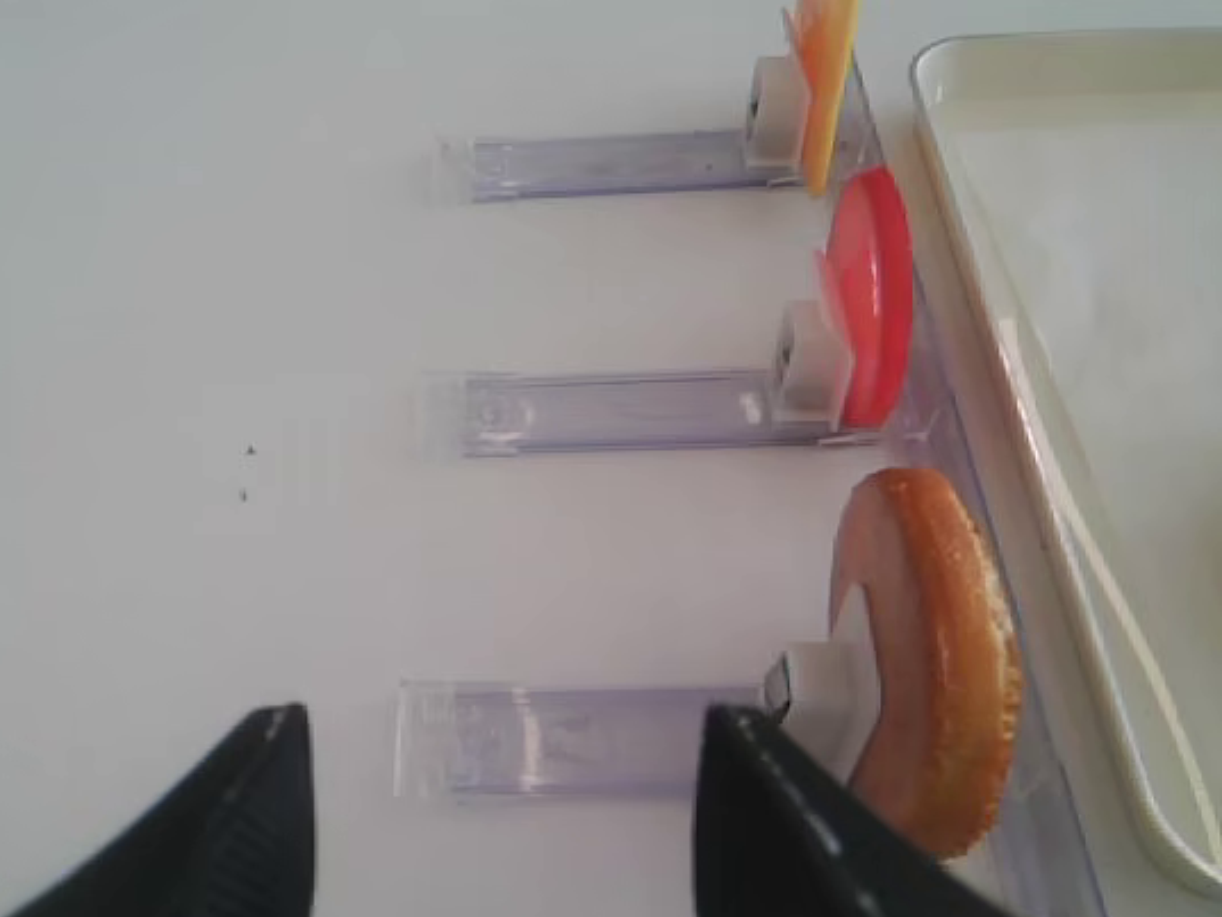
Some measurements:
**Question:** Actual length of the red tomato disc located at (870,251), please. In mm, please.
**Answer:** Approximately 80 mm.

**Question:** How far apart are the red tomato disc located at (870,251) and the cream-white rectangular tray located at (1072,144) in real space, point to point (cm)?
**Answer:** 18.9 cm or so.

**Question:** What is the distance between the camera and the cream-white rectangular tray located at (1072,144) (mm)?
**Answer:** Roughly 467 mm.

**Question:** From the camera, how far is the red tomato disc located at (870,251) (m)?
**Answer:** I'd say 0.344 m.

